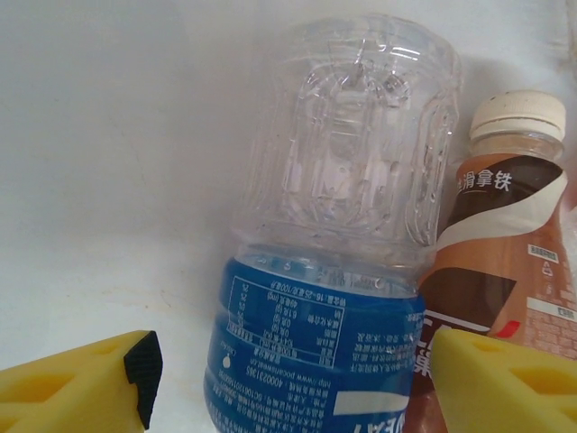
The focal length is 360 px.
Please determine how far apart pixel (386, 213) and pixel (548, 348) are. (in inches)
~2.8 in

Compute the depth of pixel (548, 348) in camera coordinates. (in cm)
~10.3 cm

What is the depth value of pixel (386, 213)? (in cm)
~15.0 cm

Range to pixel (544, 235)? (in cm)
~11.3 cm

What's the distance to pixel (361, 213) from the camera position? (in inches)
~5.8 in

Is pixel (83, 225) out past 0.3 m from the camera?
no

